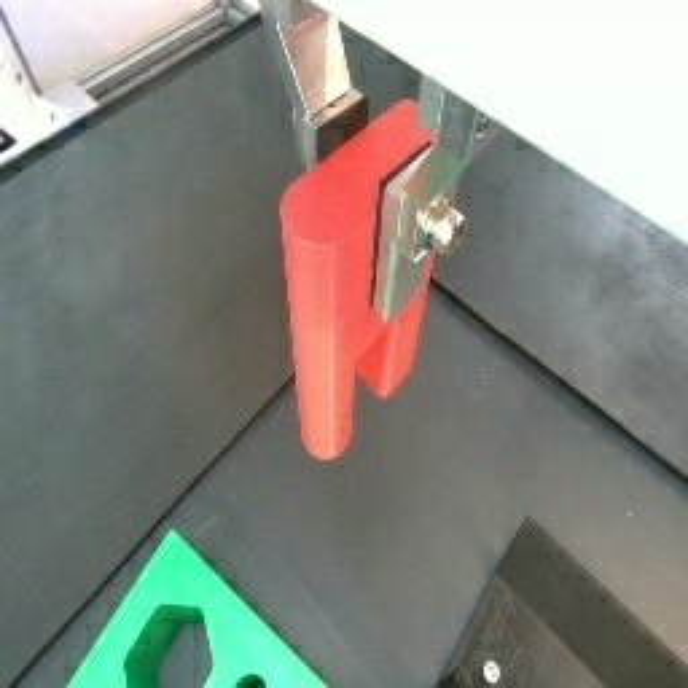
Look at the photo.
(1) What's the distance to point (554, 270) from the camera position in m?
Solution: about 0.375m
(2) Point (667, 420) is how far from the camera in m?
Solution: about 0.333m
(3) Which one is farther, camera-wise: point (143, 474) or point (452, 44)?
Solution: point (143, 474)
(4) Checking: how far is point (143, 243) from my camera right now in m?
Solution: about 0.318m
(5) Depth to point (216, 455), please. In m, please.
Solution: about 0.351m
